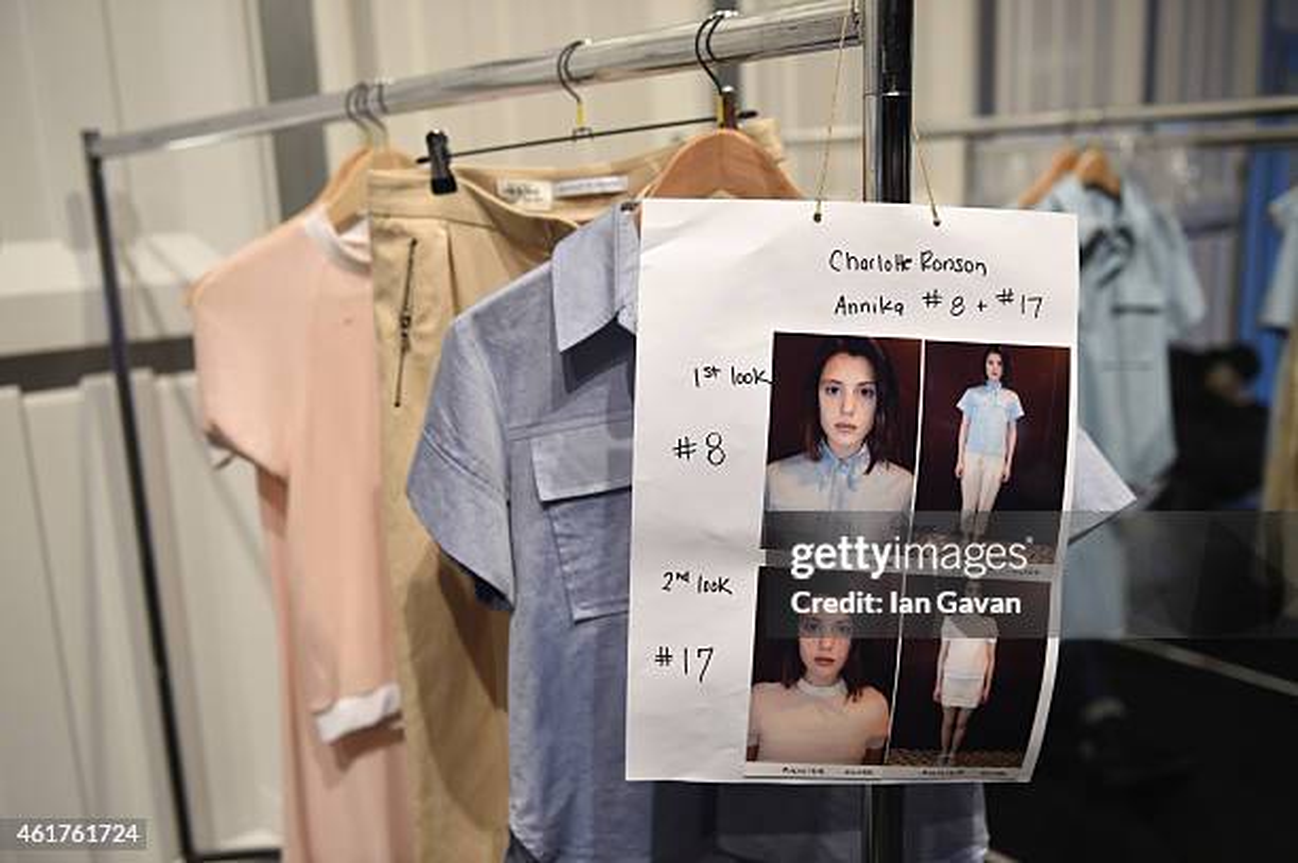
### is the handwritten note closer than 20 inches to the camera
No

### Work out how far the model's portrait photo at pixel x=840, y=437 is from the camera's viewpoint.
Roughly 28.5 inches

### What's the range from the camera to the clothes hanger at pixel x=580, y=126?
Roughly 39.9 inches

### Q: distance between the clothes hanger at pixel x=580, y=126 and the handwritten note at pixel x=857, y=463?
Roughly 15.2 inches

### Is the garment sleeve at pixel x=465, y=467 more than 71 inches from where the picture was taken?
No

### For this image, is the spot at x=698, y=734 less than 20 inches away from the camera?
No

